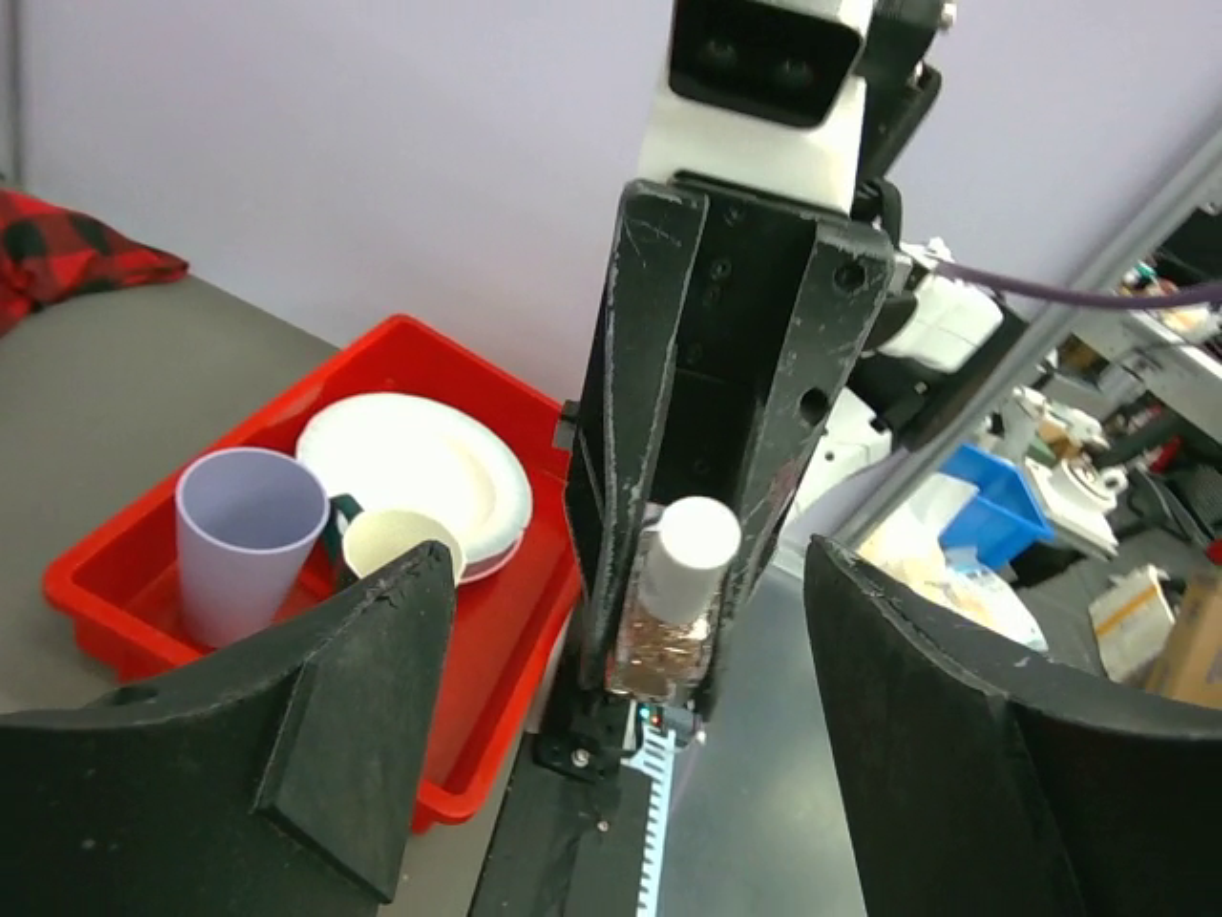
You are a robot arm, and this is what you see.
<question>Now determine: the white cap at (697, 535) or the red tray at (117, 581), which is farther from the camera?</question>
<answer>red tray</answer>
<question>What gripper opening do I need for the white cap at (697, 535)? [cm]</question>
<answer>1.4</answer>
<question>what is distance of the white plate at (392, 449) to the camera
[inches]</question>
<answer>27.3</answer>
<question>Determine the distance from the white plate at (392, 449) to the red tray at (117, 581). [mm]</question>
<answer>257</answer>
